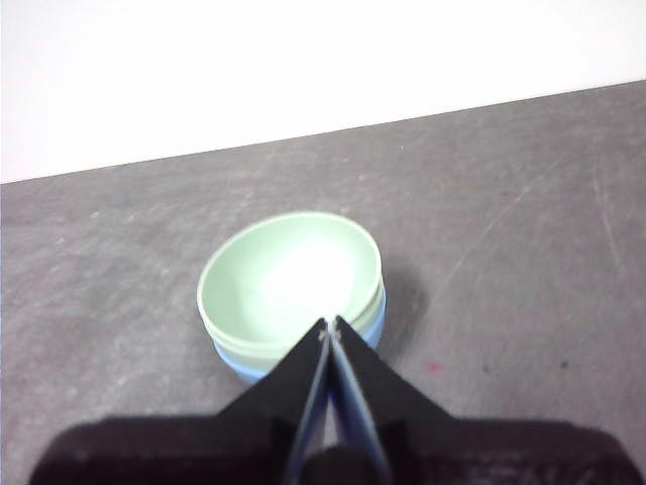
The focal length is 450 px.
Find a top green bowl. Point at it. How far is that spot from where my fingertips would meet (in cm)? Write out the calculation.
Where the fingertips would meet: at (330, 328), depth ≈ 13.4 cm
Top green bowl: at (291, 279), depth ≈ 40.0 cm
Ahead = object depth - fingertip depth = 40.0 - 13.4 = 26.6 cm
Right of the fingertips ≈ -3.5 cm
Down from the fingertips ≈ 0.8 cm
Distance = √(ahead² + right² + down²) = √(26.6² + (-3.5)² + 0.8²) = 26.8 cm
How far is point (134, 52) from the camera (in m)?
0.748
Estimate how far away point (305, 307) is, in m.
0.397
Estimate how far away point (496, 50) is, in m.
0.687
